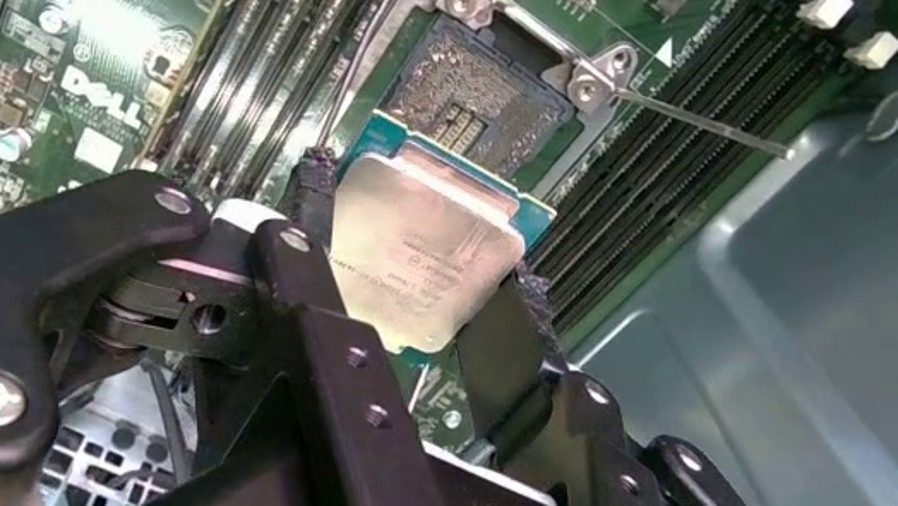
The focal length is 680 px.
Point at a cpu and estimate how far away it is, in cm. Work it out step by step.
Pixel: (413, 227)
Edges: (334, 196), (492, 292)
Span in pixels = √((492 − 334)² + (292 − 196)²) = 185 px
Actual span ≈ 4.1 cm
Depth = focal length × actual span ÷ span in pixels = 680 × 4.1 ÷ 185 = 15.1 cm
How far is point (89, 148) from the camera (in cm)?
22.5
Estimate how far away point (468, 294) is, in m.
0.15
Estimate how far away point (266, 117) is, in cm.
21.4
